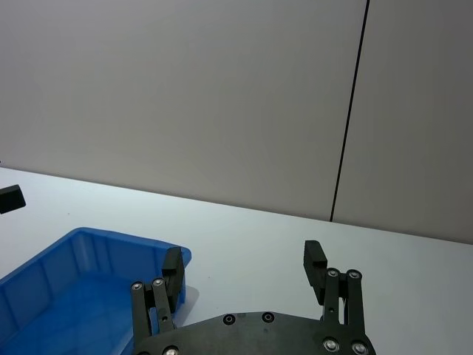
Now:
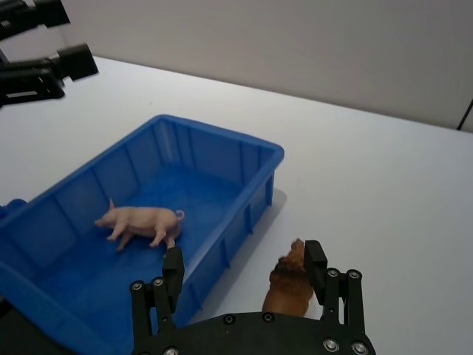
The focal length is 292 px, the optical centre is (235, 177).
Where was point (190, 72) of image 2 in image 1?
[110, 183]
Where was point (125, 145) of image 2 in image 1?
[40, 260]
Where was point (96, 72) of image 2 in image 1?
[24, 205]
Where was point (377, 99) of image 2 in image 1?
[270, 201]
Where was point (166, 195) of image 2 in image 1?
[81, 306]
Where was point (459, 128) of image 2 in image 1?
[331, 219]
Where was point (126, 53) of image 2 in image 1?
[46, 168]
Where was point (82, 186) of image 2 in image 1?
out of view
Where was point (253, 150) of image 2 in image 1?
[164, 254]
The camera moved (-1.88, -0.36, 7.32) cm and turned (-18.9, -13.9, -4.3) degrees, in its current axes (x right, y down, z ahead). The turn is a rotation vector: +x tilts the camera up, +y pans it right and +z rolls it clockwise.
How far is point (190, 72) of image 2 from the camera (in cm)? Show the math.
In image 1: (110, 183)
Lens distortion: small
With the camera's turn undone = (110, 183) rotated by (18.9, 13.9, 4.3) degrees = (187, 80)
Shift in y = 80 - 72 = 8 px, too small to triangulate
Depth ≈ 65.1 cm
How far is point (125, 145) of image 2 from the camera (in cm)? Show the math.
In image 1: (40, 260)
Lens distortion: small
With the camera's turn undone = (40, 260) rotated by (18.9, 13.9, 4.3) degrees = (132, 147)
Shift in x = 132 - 125 = 7 px, too small to triangulate
Depth ≈ 33.6 cm
